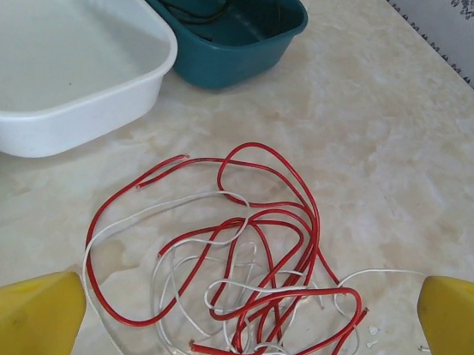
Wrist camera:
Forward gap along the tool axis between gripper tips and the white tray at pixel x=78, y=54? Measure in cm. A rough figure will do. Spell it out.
Twenty-six centimetres
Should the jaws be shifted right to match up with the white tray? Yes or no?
No
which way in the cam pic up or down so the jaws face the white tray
Up
